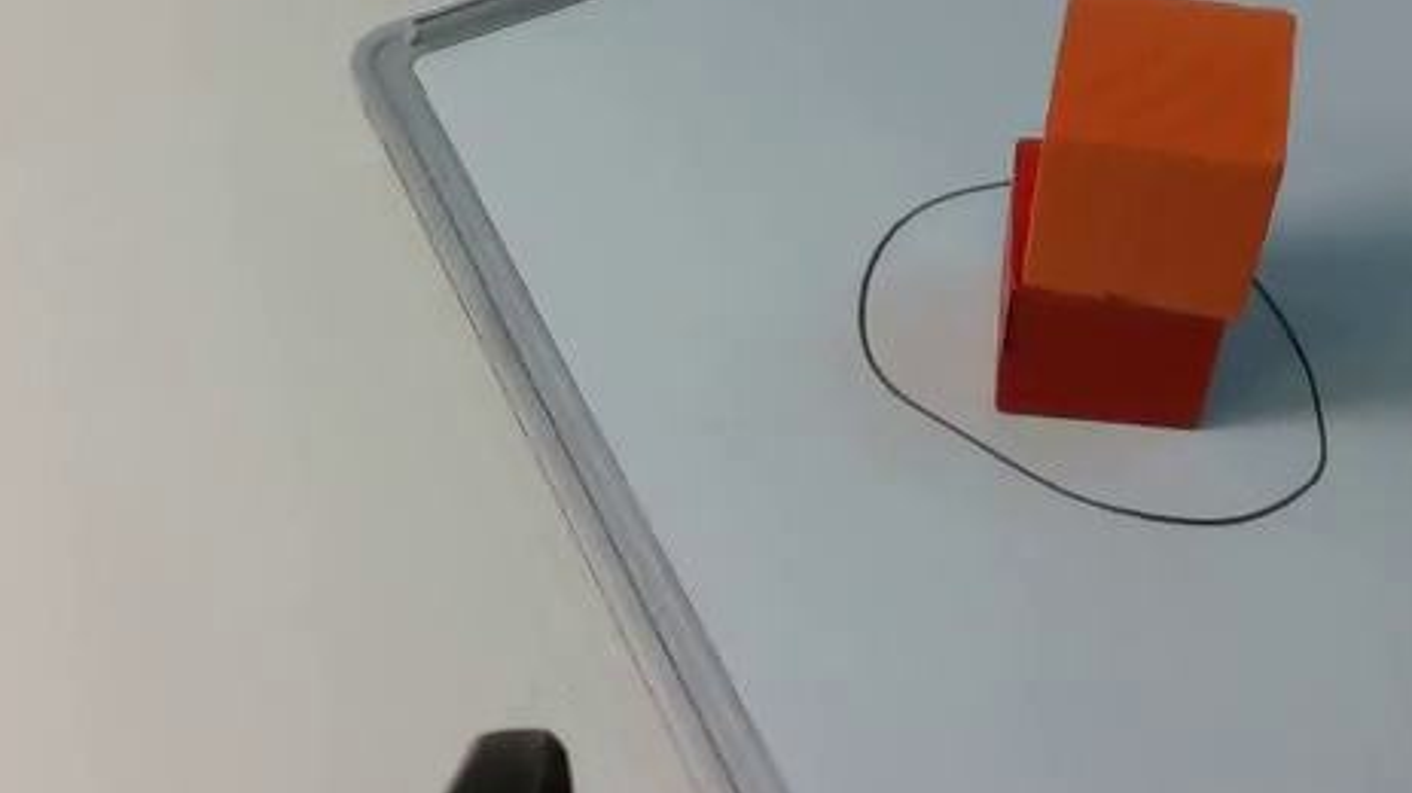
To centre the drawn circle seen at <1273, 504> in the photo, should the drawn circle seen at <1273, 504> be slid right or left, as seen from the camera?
Left
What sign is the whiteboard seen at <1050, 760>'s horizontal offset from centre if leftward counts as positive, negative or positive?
Negative
